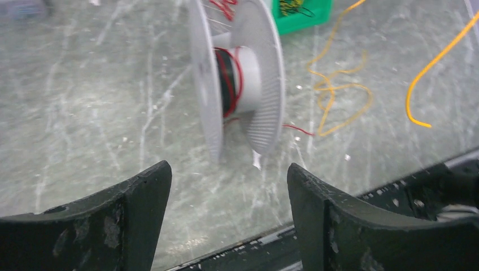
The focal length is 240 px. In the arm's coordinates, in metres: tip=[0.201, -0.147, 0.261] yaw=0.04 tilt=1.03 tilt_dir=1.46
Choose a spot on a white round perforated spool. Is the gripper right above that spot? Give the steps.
White round perforated spool: at (255, 35)
Spot straight below the gripper: (196, 166)
Offset right in the picture ≈ 0.048 m
Offset up in the picture ≈ 0.147 m
Picture right, in the arm's axes = (cos(yaw), sin(yaw)) = (cos(0.04), sin(0.04)) = (0.999, 0.040)
Picture up, in the arm's axes = (-sin(yaw), cos(yaw)) = (-0.040, 0.999)
Move = offset right · picture right + offset up · picture up = 0.048 · (0.999, 0.040) + 0.147 · (-0.040, 0.999) = (0.042, 0.149) m
Goal = tip + move = (0.201, -0.147) + (0.042, 0.149) = (0.243, 0.002) m
Distance to move = √(0.042² + 0.149²) = 0.155 m
Lined up (within 0.02 m)? 0.155 ≥ 0.02, so no
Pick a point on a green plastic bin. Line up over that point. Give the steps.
Green plastic bin: at (291, 22)
Spot straight below the gripper: (196, 166)
Offset right in the picture ≈ 0.148 m
Offset up in the picture ≈ 0.244 m
Picture right, in the arm's axes = (cos(yaw), sin(yaw)) = (cos(0.04), sin(0.04)) = (0.999, 0.040)
Picture up, in the arm's axes = (-sin(yaw), cos(yaw)) = (-0.040, 0.999)
Move = offset right · picture right + offset up · picture up = 0.148 · (0.999, 0.040) + 0.244 · (-0.040, 0.999) = (0.138, 0.250) m
Goal = tip + move = (0.201, -0.147) + (0.138, 0.250) = (0.339, 0.103) m
Distance to move = √(0.138² + 0.250²) = 0.286 m
Lined up already (within 0.02 m)? 0.286 ≥ 0.02, so no
